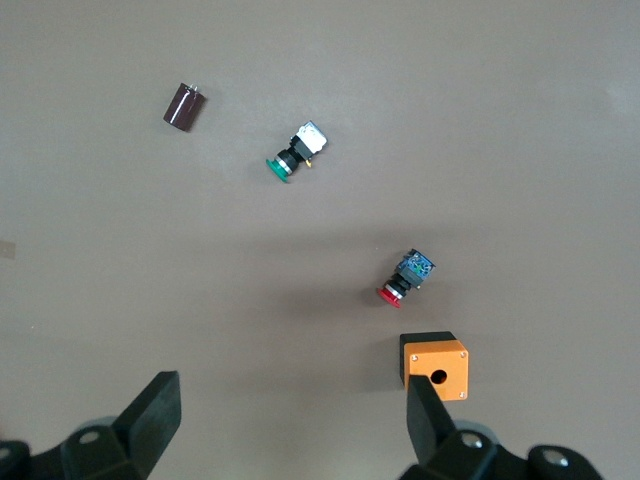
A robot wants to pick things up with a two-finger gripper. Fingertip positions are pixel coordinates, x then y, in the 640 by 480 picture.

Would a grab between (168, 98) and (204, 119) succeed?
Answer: Yes

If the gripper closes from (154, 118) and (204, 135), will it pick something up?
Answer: Yes

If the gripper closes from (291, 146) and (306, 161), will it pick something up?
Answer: No

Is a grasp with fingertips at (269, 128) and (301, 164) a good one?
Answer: No

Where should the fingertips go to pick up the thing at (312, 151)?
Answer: [[283, 135], [314, 171]]

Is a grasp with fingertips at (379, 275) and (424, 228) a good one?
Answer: No

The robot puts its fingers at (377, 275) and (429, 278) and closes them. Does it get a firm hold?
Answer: Yes

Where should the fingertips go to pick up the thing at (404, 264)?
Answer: [[387, 264], [421, 288]]

